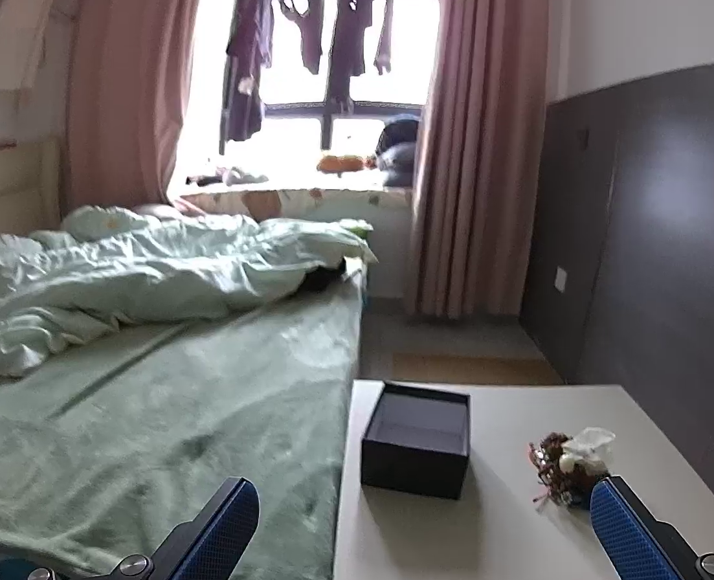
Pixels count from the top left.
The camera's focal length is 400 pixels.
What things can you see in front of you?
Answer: I can see a bed with green bedding, pink curtains, a window with clothes hanging in front of it, a white table, an open black box, and a small brown and white bundle.
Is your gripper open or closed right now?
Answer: My gripper is open, with its two fingers wide apart.
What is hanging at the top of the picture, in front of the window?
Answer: Several dark pieces of clothing are hanging there.
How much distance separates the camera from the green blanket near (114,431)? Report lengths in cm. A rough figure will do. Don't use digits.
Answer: Forty-two centimetres
